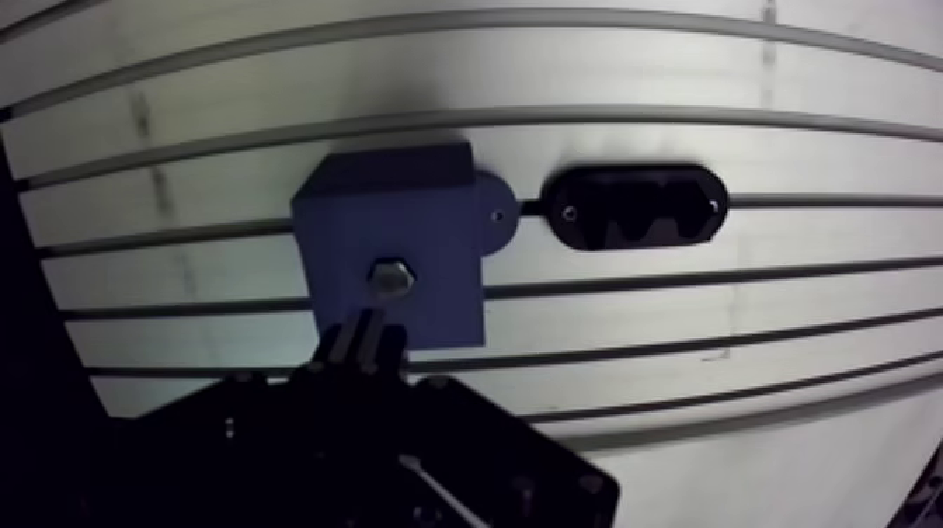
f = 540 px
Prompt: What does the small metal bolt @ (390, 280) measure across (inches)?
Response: Something like 0.8 in.

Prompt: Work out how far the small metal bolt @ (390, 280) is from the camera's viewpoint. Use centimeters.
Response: Somewhere near 21.9 cm.

